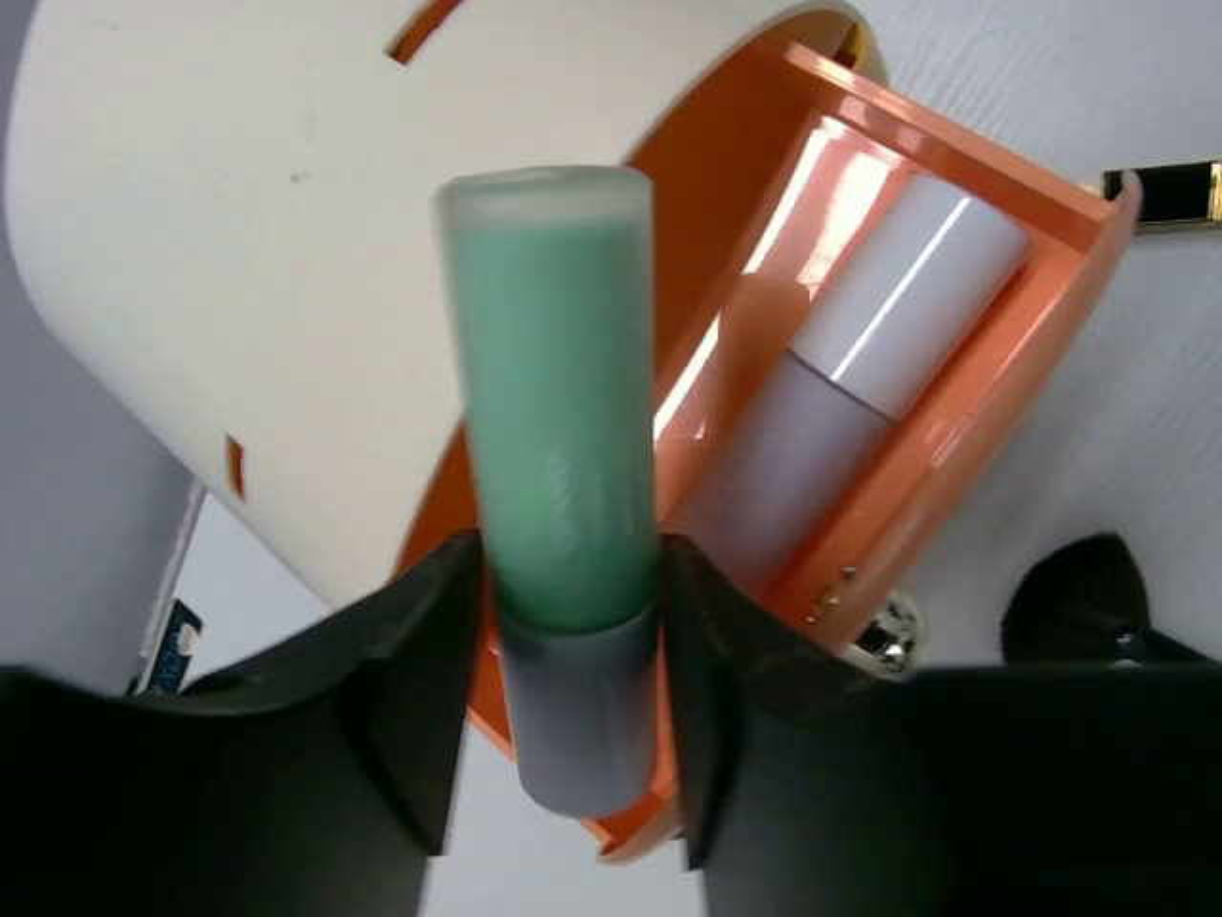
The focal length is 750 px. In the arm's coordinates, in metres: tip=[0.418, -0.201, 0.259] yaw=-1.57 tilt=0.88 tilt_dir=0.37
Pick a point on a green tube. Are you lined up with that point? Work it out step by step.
Green tube: at (548, 247)
Spot straight below the gripper: (569, 549)
Error right in the picture ≈ 0.019 m, after correcting for the viewing angle (in raw pixels, the point is left of the landing spot)
Error up in the picture ≈ 0.050 m
Picture right, in the arm's axes = (cos(yaw), sin(yaw)) = (cos(-1.57), sin(-1.57)) = (0.001, -1.000)
Picture up, in the arm's axes = (-sin(yaw), cos(yaw)) = (1.000, 0.001)
Move = error right · picture right + error up · picture up = 0.019 · (0.001, -1.000) + 0.050 · (1.000, 0.001) = (0.050, -0.019) m
Target = tip + move = (0.418, -0.201) + (0.050, -0.019) = (0.468, -0.220) m
Distance to move = √(0.050² + (-0.019)²) = 0.053 m
Lined up (within 0.02 m)? 0.053 ≥ 0.02, so no
